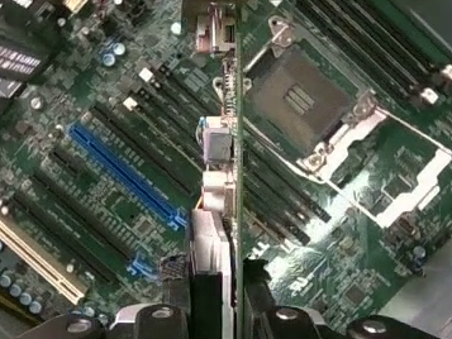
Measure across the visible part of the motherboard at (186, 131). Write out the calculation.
Real size ≈ 29.8 cm
Endpoints: (53, 17), (386, 302)
Apparent size = sqrt((386 - 53)^2 + (302 - 17)^2) = 438 px
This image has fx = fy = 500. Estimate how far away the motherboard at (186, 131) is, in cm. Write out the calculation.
Depth = focal length * real size / apparent size = 500 * 29.8 / 438 = 34.0 cm
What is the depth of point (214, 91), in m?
0.337
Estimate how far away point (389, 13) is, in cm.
33.7
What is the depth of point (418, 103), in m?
0.321
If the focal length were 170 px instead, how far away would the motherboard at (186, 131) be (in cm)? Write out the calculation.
Depth = focal length * real size / apparent size = 170 * 29.8 / 438 = 11.6 cm
